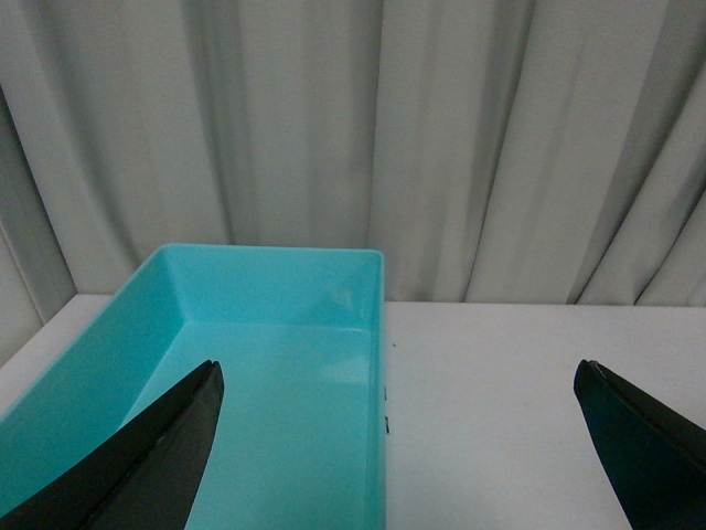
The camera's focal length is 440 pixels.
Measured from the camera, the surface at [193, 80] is 40.7 centimeters away.
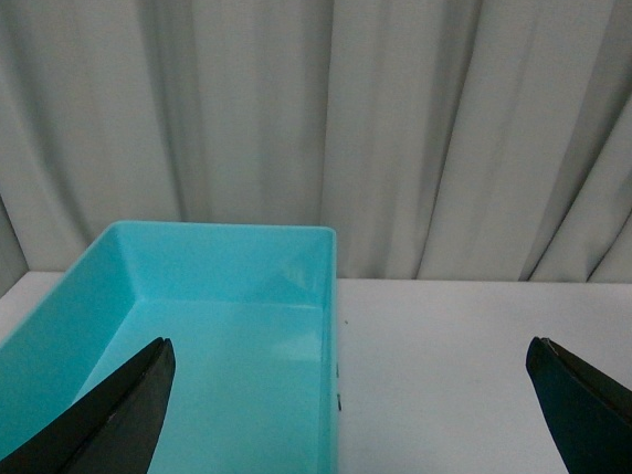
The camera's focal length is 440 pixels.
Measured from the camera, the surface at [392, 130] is 45.1 centimeters away.
